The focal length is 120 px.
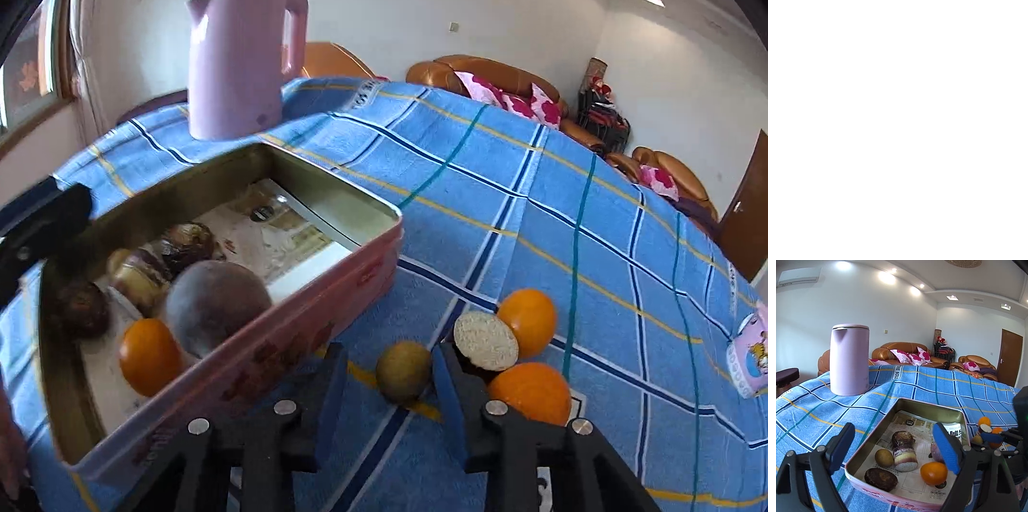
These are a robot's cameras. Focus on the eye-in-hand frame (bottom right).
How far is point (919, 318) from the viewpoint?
11.041ft

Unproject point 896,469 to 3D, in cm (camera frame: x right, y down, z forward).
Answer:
(-0.6, 11.7, 13.8)

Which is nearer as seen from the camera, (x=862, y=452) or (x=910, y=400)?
(x=862, y=452)

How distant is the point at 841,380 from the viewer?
1.049 feet

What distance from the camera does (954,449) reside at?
7.4 centimetres

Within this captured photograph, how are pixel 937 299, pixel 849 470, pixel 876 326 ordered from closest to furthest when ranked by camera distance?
pixel 849 470, pixel 876 326, pixel 937 299

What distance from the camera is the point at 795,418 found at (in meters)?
0.180

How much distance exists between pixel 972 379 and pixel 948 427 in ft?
1.039

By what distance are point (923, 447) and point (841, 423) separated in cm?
17.1

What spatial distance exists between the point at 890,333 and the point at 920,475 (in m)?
2.984

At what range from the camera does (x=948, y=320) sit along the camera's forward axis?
381.0 cm

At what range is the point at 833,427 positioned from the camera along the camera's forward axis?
200 mm

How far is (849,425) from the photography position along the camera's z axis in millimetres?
99

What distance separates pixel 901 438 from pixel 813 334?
2204 mm

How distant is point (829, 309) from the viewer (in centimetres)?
150.7

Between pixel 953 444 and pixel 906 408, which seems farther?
pixel 906 408

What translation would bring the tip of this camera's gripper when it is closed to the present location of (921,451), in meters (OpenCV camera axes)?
(0.044, 0.070, 0.052)

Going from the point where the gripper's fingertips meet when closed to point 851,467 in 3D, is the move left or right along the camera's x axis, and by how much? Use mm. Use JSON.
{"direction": "left", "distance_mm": 51}

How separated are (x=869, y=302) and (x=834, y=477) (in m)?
2.810

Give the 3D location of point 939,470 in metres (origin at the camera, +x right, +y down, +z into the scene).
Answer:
(0.051, 0.108, 0.120)

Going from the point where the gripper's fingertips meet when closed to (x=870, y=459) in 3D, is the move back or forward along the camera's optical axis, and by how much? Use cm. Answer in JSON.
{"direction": "forward", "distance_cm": 2.6}

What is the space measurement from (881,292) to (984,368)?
344.5 centimetres

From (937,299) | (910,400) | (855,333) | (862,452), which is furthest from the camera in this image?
(937,299)

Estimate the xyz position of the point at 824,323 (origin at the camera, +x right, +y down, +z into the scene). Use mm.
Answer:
(-1332, -1131, 1546)

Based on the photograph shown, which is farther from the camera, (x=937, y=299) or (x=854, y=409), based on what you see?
(x=937, y=299)

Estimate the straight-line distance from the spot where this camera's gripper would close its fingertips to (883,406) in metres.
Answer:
0.176

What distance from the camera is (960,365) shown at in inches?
123.65
